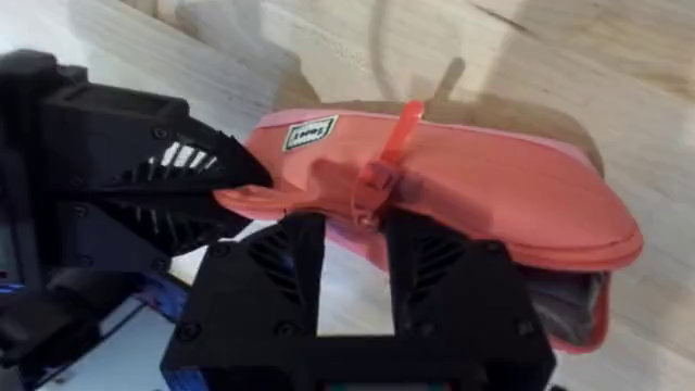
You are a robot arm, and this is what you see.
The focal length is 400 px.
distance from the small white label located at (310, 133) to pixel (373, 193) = 6.0 cm.
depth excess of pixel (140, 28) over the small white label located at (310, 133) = 5.3 cm.
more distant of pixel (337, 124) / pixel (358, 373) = Pixel (337, 124).
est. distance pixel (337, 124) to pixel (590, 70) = 13.4 cm.
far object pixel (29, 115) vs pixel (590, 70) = Pixel (590, 70).
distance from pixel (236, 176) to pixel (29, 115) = 9.0 cm.
